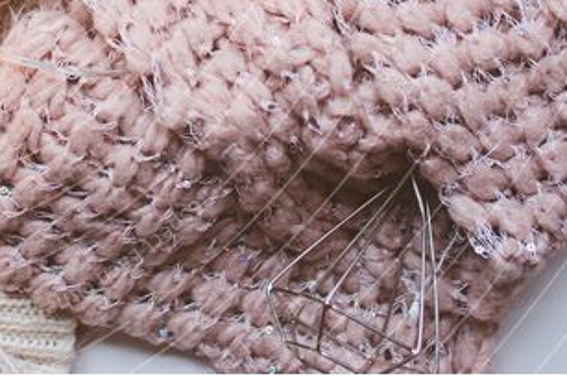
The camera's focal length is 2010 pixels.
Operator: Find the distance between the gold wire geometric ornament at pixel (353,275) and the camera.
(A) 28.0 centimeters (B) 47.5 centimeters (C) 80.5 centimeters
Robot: (C) 80.5 centimeters
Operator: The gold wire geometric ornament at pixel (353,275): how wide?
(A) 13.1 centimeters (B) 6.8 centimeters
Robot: (B) 6.8 centimeters
